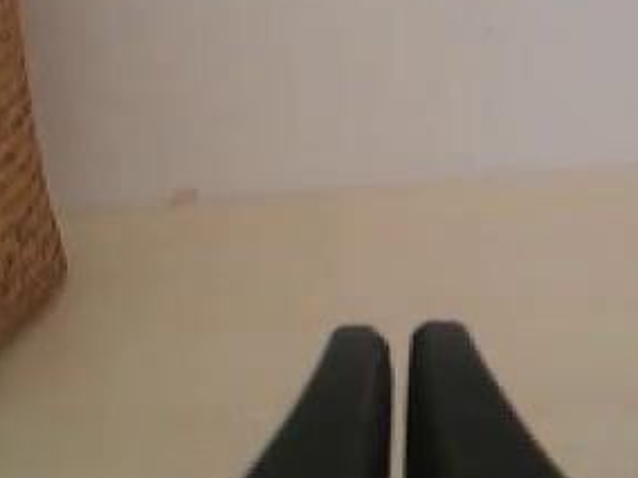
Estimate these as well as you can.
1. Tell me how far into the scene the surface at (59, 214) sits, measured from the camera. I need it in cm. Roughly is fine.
75
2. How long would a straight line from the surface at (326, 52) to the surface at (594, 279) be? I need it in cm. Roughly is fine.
22
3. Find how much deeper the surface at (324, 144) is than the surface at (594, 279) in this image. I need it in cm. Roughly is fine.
14
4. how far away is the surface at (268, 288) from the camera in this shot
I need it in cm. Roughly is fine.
62
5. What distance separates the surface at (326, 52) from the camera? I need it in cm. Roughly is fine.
67
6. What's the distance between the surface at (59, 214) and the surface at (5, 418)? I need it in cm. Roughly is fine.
23
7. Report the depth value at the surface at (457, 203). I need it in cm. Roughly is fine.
67
